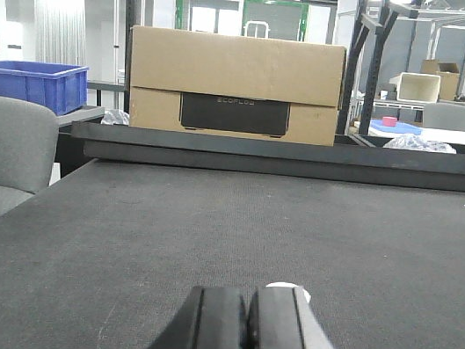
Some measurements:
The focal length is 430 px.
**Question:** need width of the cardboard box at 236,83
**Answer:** 21.5 cm

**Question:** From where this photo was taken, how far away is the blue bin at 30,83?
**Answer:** 146.6 cm

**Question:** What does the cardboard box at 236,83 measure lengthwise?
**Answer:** 45.6 cm

